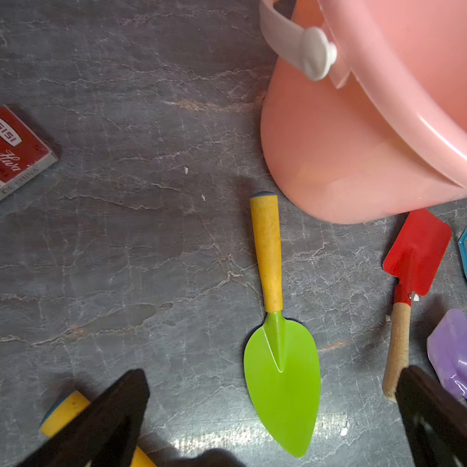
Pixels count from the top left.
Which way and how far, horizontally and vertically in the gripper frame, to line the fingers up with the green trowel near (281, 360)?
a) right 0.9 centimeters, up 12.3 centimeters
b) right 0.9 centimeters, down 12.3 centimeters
b)
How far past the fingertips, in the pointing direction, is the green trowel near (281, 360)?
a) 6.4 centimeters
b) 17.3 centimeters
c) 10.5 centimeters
c)
